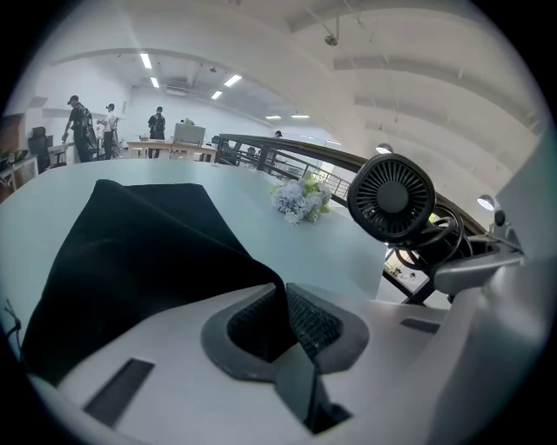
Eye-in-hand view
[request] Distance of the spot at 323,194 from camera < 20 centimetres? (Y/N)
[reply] N
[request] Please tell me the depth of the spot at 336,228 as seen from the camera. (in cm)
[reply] 35.6
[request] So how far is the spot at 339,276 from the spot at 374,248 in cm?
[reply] 22.8
